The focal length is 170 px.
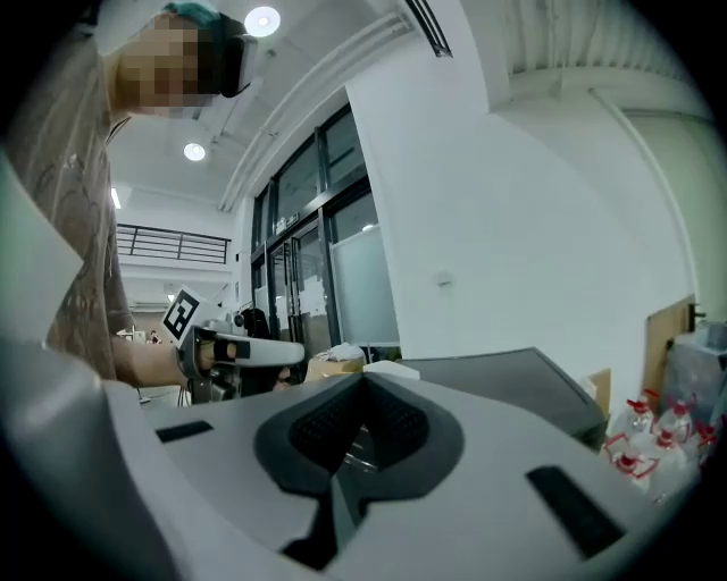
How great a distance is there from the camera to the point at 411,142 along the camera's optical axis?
1111 mm

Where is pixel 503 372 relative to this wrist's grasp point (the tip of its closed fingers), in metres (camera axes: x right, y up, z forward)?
(0.415, -0.191, 0.275)

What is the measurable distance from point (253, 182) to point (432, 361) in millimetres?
5005

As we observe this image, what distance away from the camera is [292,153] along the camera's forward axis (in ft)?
9.689

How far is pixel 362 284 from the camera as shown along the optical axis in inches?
71.55

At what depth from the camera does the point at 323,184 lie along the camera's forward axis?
7.742 feet

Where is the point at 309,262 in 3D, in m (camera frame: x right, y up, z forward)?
(-0.757, 0.369, 2.346)

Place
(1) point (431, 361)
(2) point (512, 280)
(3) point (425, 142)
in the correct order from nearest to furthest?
(1) point (431, 361), (2) point (512, 280), (3) point (425, 142)

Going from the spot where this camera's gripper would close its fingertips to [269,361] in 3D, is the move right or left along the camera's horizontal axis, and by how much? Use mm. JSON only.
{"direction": "left", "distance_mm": 84}

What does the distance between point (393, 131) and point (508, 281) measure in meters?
1.551

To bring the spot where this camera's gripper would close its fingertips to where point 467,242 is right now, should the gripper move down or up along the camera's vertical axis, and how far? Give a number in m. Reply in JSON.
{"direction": "up", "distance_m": 0.336}

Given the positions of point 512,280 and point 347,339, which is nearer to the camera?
point 512,280

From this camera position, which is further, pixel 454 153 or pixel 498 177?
pixel 454 153

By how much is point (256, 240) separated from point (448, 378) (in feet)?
14.780

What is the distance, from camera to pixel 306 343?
2377 mm

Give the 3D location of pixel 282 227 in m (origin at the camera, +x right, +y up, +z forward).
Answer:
(-1.380, 1.049, 2.676)

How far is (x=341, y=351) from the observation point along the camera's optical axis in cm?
152.9

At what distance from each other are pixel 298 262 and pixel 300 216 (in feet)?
2.335

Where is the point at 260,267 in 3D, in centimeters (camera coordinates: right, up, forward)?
(-237.7, 50.0, 361.5)

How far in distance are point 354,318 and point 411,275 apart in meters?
0.940

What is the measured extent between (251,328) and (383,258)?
8.257 ft

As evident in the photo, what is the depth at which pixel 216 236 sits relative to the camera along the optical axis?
12.765ft

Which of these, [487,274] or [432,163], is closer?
[487,274]

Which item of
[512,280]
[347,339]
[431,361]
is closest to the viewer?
[431,361]

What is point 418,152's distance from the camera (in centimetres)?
108.5

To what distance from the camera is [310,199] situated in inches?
99.86

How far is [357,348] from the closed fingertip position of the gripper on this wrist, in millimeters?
1556
